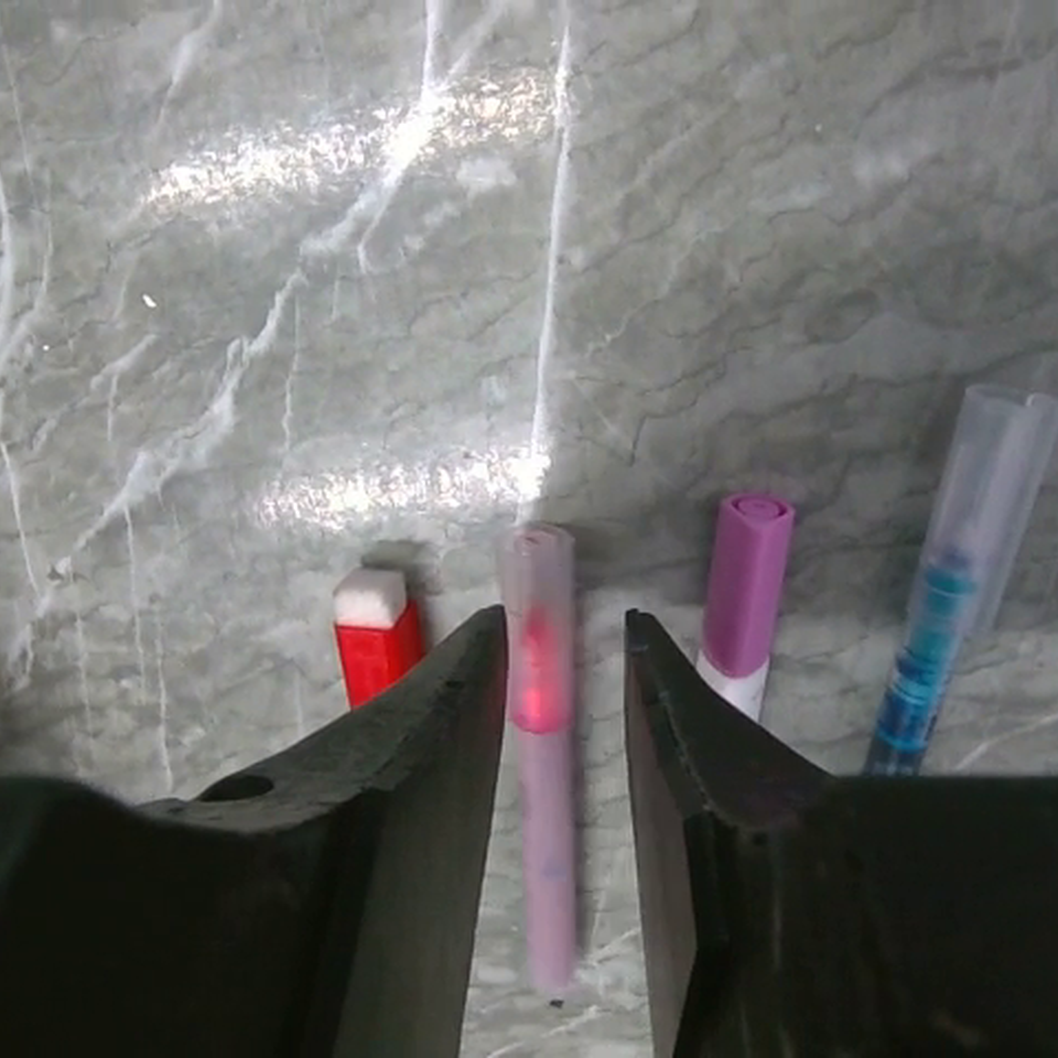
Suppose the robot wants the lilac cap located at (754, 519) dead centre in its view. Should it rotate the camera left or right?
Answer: Right
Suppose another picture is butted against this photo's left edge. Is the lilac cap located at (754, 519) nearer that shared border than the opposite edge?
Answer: No
